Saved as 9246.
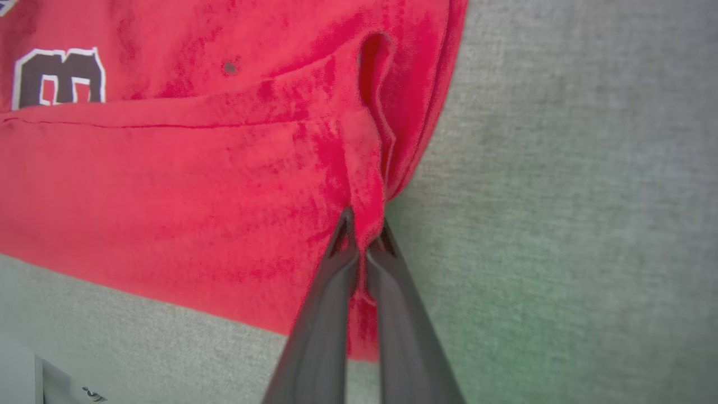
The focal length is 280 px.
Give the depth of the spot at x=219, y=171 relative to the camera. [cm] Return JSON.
{"answer_cm": 10.8}

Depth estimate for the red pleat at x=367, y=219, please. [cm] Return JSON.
{"answer_cm": 8.9}

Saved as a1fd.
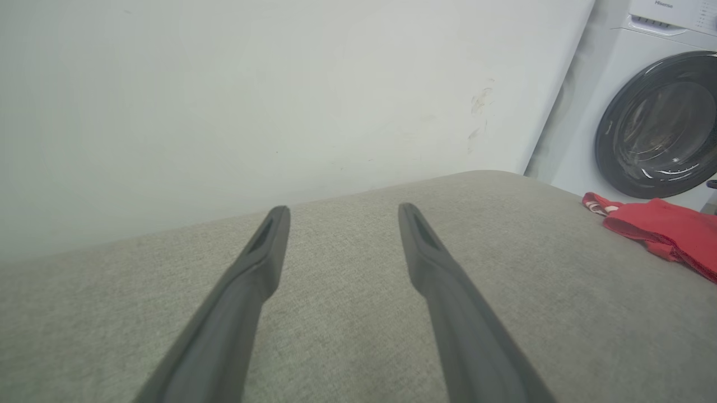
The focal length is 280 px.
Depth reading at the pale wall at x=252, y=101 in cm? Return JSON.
{"answer_cm": 37.4}

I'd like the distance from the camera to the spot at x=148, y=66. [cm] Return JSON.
{"answer_cm": 29.3}

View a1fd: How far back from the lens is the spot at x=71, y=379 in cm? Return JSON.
{"answer_cm": 11.2}

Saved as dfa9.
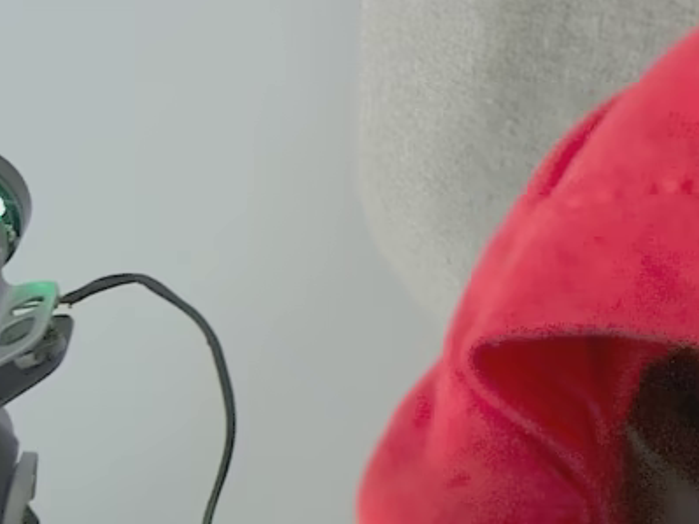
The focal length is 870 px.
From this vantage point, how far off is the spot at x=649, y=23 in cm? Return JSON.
{"answer_cm": 20.2}

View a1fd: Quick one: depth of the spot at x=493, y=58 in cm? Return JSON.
{"answer_cm": 66.1}

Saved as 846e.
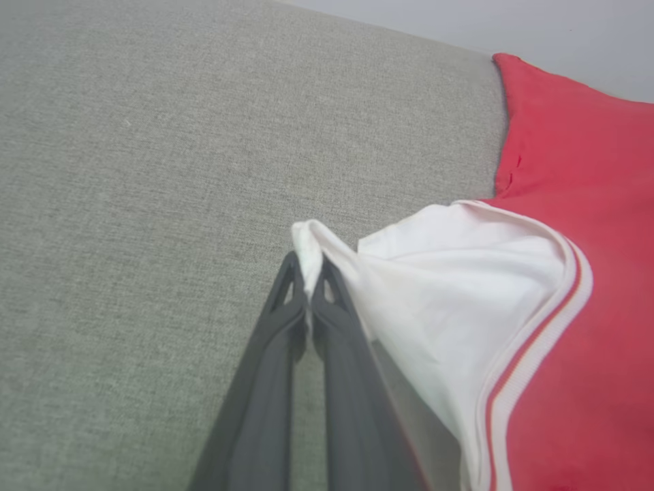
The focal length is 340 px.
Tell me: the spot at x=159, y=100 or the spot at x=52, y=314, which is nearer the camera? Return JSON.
{"answer": "spot at x=52, y=314"}

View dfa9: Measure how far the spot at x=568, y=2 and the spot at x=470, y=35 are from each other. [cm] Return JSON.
{"answer_cm": 7.9}

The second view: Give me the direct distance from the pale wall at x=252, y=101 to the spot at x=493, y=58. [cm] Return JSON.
{"answer_cm": 59.1}

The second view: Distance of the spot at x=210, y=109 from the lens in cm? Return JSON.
{"answer_cm": 34.8}

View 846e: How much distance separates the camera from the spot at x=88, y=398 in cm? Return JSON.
{"answer_cm": 12.0}

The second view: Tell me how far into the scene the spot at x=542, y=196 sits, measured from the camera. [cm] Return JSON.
{"answer_cm": 40.7}

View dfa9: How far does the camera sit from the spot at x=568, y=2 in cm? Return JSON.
{"answer_cm": 24.3}

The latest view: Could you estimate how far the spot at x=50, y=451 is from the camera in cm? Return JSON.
{"answer_cm": 11.1}

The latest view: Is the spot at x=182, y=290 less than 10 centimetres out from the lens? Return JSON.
{"answer": false}

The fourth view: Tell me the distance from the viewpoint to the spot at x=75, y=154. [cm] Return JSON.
{"answer_cm": 17.3}

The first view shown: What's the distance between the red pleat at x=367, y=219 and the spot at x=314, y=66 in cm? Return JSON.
{"answer_cm": 5.4}

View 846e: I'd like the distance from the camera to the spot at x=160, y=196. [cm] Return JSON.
{"answer_cm": 16.7}

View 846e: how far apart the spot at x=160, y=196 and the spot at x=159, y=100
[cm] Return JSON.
{"answer_cm": 8.0}

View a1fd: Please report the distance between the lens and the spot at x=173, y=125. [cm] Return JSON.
{"answer_cm": 33.1}

